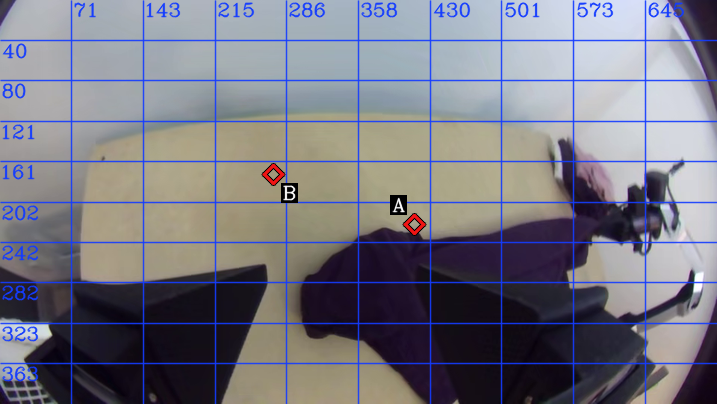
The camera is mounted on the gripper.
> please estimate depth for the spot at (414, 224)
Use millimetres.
around 327 millimetres
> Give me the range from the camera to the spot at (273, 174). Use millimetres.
around 294 millimetres
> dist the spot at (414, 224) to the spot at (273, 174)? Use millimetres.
around 189 millimetres
